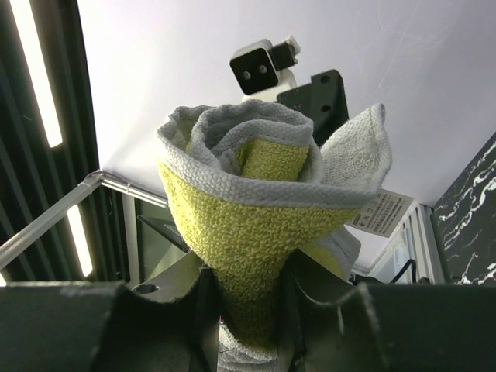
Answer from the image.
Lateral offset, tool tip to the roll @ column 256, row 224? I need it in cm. right by 0.3 cm
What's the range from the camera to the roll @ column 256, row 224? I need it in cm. 8.3 cm
